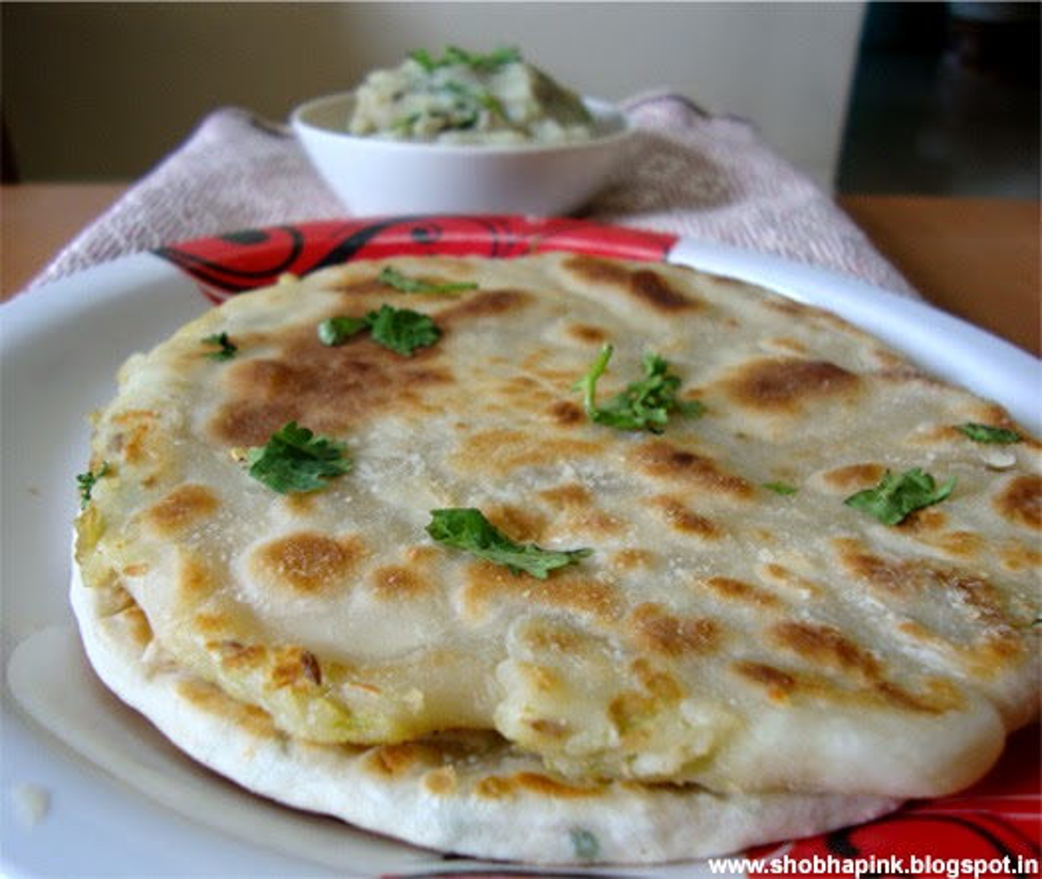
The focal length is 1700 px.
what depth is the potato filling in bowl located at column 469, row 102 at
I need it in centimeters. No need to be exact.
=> Around 55 centimeters.
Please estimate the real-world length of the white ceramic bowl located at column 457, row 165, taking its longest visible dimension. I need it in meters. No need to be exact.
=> 0.09 meters.
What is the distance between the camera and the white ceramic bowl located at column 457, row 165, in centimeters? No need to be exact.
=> Maybe 52 centimeters.
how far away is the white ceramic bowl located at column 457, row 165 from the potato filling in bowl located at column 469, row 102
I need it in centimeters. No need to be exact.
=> I get 4 centimeters.
